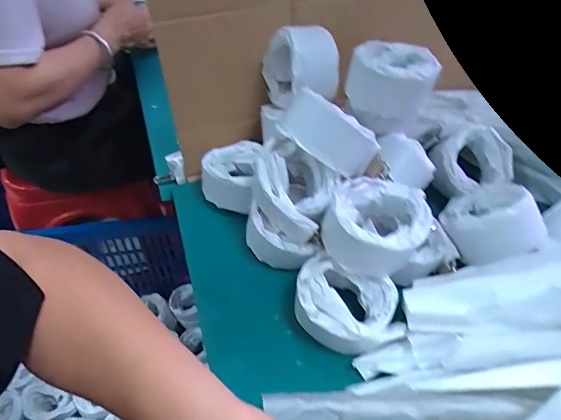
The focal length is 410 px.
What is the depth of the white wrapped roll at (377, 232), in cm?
40.7
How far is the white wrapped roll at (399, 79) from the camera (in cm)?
47.8
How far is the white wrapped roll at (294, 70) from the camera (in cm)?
48.1
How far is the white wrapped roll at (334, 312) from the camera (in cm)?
40.4
